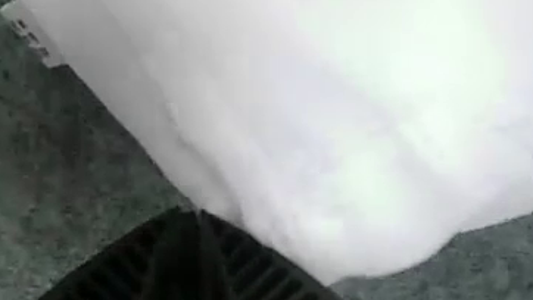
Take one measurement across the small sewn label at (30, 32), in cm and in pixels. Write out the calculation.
Actual span ~ 1.6 cm
Edges: (8, 3), (56, 65)
Span in the image = sqrt((56 - 8)**2 + (65 - 3)**2) = 78 px
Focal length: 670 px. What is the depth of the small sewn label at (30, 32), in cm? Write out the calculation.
Distance from the camera = focal length * actual span / span in the image = 670 * 1.6 / 78 = 13.7 cm
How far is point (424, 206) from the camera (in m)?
0.13
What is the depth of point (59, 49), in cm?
14.1
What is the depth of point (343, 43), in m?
0.12
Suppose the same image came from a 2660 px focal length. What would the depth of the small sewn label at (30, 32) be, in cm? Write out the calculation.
Distance from the camera = focal length * actual span / span in the image = 2660 * 1.6 / 78 = 54.6 cm
